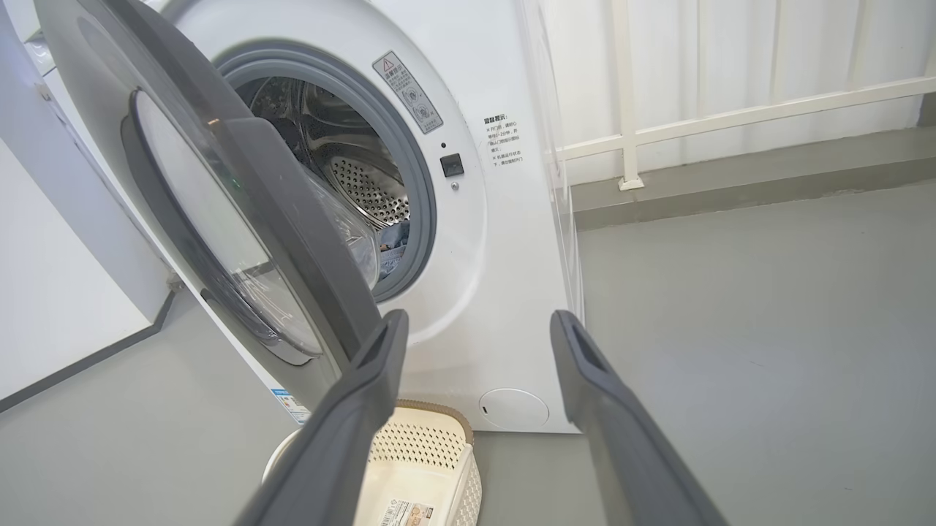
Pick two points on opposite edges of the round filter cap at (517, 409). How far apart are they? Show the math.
True size ≈ 9.9 cm
Opposite edges: (479, 408), (548, 411)
Apparent size = √((548 − 479)² + (411 − 408)²) = 69 px
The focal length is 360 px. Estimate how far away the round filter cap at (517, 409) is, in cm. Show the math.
Distance = focal length × true size ÷ apparent size = 360 × 9.9 ÷ 69 = 51.7 cm
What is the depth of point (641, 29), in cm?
90.3
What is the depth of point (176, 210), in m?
0.44
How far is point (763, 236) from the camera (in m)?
0.85
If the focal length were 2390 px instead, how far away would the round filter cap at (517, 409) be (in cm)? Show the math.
Distance = focal length × true size ÷ apparent size = 2390 × 9.9 ÷ 69 = 342.9 cm
